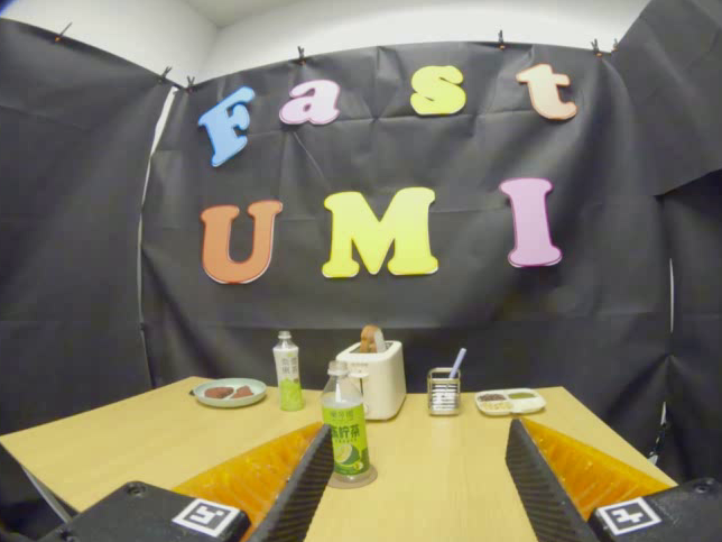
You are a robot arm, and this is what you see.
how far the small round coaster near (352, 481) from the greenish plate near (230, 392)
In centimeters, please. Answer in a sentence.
The distance separating the small round coaster near (352, 481) and the greenish plate near (230, 392) is roughly 50.9 cm.
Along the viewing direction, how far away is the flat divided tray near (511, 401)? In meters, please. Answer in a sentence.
The flat divided tray near (511, 401) is at a depth of 0.704 m.
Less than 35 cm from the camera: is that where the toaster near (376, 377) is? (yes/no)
No.
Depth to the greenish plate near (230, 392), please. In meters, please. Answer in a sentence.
Measured from the camera, the greenish plate near (230, 392) is 0.826 m away.
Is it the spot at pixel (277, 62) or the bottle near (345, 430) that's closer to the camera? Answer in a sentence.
Out of the spot at pixel (277, 62) and the bottle near (345, 430), closest to the camera is the bottle near (345, 430).
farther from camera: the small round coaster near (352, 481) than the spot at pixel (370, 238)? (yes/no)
No.
